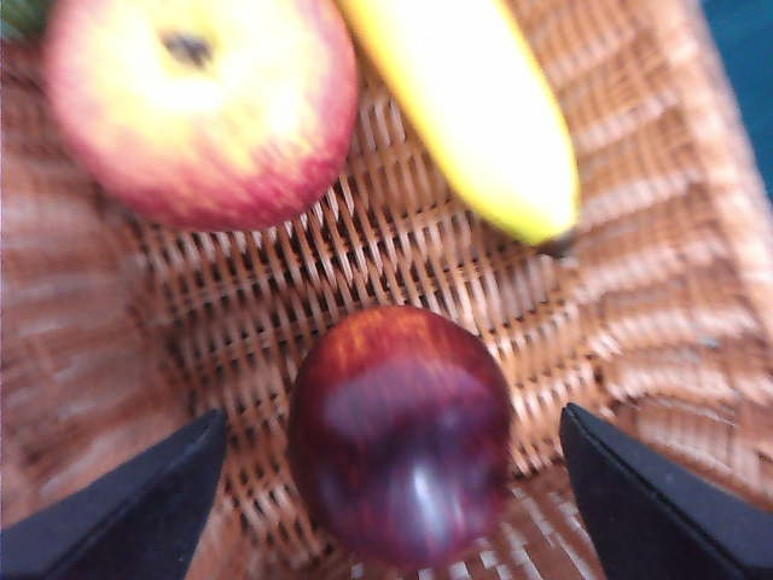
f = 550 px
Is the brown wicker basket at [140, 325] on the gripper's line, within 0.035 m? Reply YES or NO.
NO
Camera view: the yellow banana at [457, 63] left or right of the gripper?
right
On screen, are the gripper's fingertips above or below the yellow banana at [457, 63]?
below
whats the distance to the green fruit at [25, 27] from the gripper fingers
0.142 m
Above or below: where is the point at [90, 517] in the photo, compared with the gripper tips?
below
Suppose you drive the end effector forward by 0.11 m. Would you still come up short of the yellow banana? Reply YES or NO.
NO
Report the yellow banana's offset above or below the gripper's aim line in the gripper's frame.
0.076 m up
